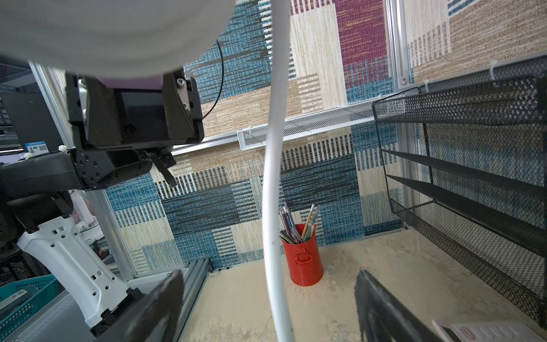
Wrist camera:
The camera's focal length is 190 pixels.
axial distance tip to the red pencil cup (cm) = 27.9
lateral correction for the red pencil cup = right
